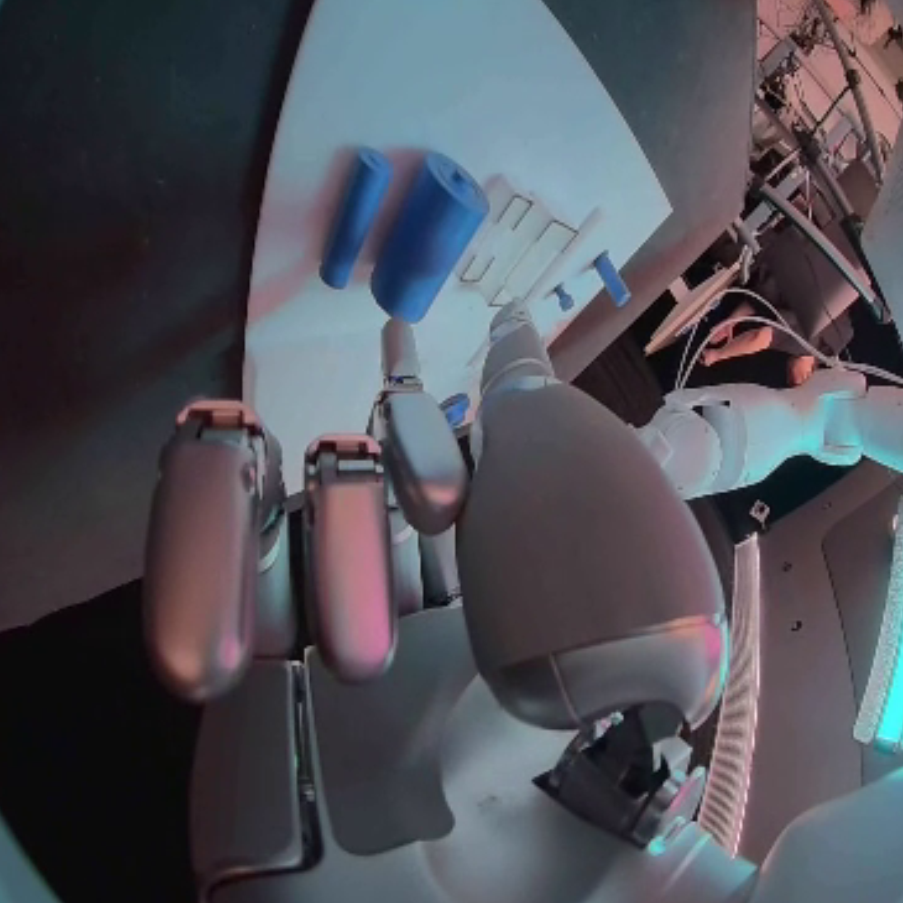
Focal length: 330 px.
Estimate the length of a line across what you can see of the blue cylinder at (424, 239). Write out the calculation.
Real size ≈ 3.0 cm
Edge pixels: (395, 225), (458, 255)
Size in the image = sqrt((458 - 395)^2 + (255 - 225)^2) = 70 px
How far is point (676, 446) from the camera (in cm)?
34.4
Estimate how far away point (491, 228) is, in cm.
17.6
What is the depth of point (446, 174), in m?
0.124
